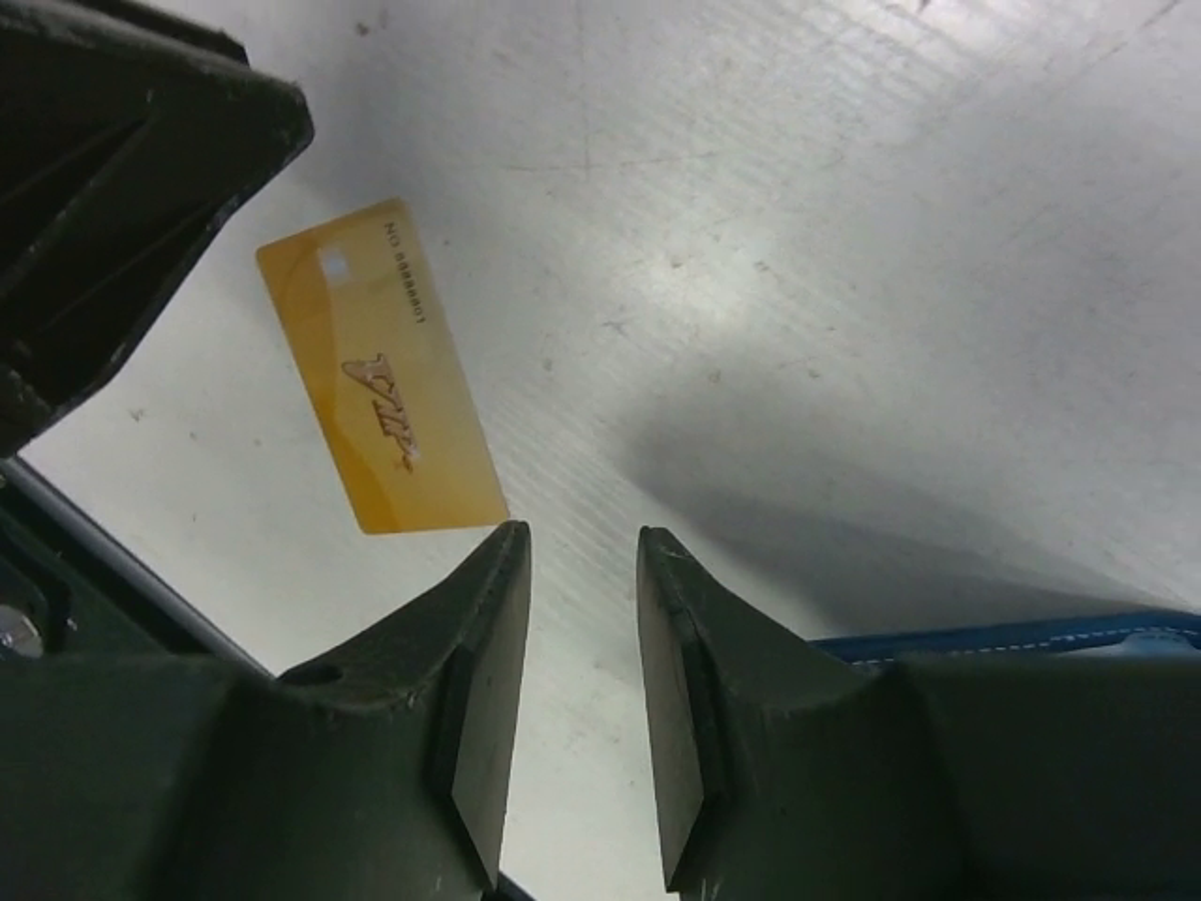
The photo places the tan-gold credit card seen at <348, 280> at a depth of 19 centimeters.
End to end, the tan-gold credit card seen at <348, 280> spans about 8 centimeters.
